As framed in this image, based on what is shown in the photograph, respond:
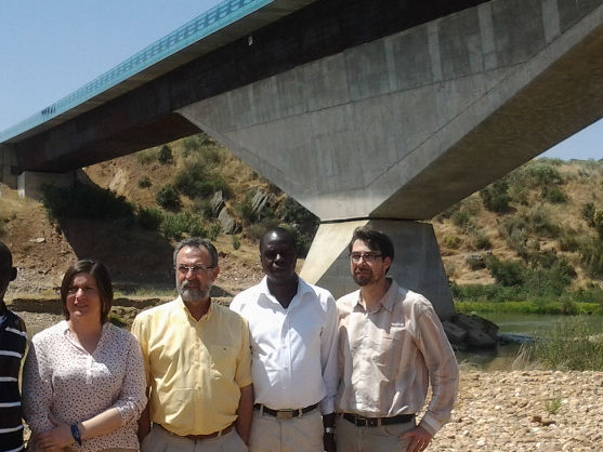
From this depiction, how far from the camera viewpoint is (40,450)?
13.1 ft

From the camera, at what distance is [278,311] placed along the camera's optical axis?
4.37 metres

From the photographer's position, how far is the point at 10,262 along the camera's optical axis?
4.08m

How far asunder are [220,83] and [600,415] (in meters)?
19.4

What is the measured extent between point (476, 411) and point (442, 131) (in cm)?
982

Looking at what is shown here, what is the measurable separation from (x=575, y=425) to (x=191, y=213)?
43.9 meters

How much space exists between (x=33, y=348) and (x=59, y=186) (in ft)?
142

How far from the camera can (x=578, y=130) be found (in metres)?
18.7

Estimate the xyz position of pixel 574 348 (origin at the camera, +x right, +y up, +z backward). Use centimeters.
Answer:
(445, -200, -1446)

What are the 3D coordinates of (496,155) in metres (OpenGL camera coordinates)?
(4.22, 1.53, -19.58)

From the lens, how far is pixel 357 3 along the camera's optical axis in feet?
68.4

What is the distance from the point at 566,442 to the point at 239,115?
18.9m

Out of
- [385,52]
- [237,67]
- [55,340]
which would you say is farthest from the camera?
[237,67]

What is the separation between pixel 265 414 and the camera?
426cm

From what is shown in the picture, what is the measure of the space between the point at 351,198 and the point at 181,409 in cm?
1796

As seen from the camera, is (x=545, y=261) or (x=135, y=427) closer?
(x=135, y=427)

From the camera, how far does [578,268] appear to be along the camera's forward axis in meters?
48.8

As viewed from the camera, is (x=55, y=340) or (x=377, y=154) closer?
(x=55, y=340)

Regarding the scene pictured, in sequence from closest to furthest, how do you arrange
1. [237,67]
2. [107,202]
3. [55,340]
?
[55,340] → [237,67] → [107,202]

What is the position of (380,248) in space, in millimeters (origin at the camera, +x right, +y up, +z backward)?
(385, -108, -4407)

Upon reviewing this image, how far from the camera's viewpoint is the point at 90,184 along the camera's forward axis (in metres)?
47.6

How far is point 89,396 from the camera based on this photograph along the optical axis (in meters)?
4.02

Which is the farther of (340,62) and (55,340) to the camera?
(340,62)
